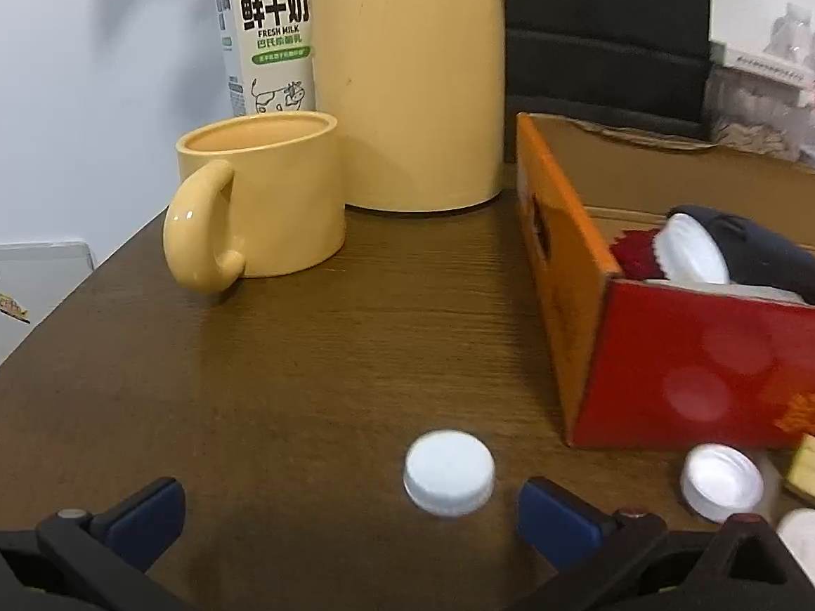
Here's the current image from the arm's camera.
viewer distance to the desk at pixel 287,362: 23.0 cm
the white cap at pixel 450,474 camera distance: 16.0 cm
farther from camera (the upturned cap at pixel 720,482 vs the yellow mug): the yellow mug
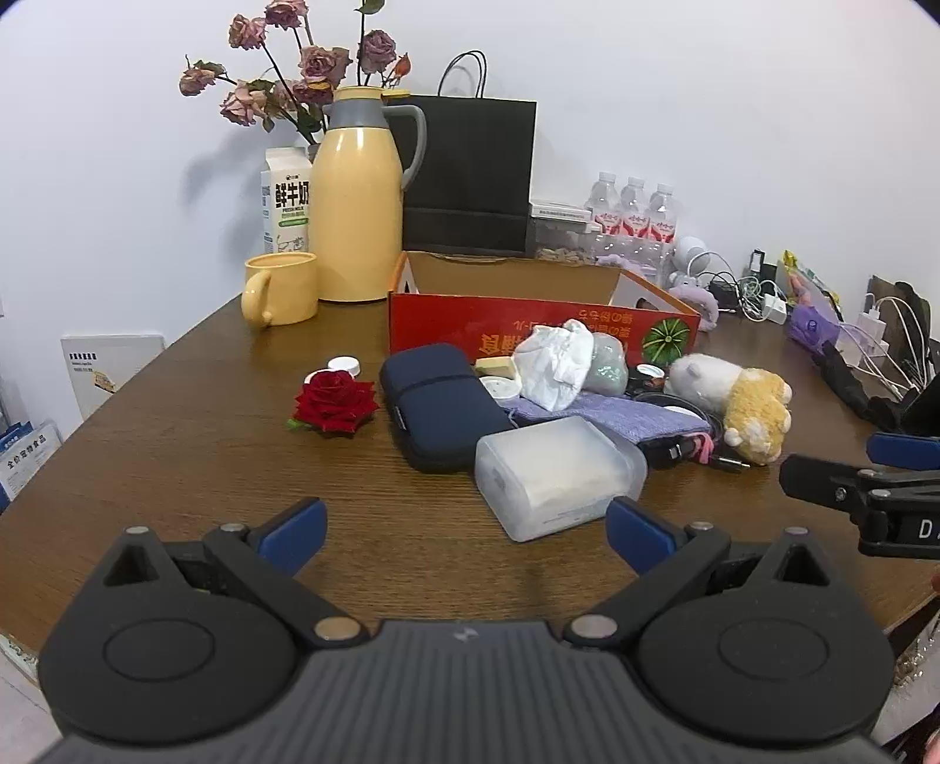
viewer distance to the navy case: 29.5 cm
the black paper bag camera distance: 65.4 cm
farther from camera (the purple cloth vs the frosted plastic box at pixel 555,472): the purple cloth
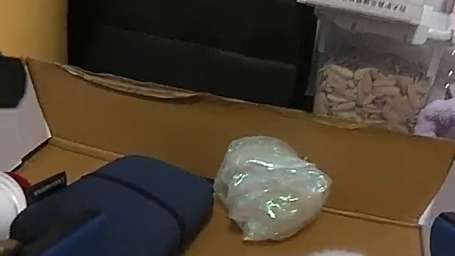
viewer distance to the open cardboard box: 33.1 cm
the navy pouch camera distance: 23.5 cm
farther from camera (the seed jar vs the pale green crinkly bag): the seed jar
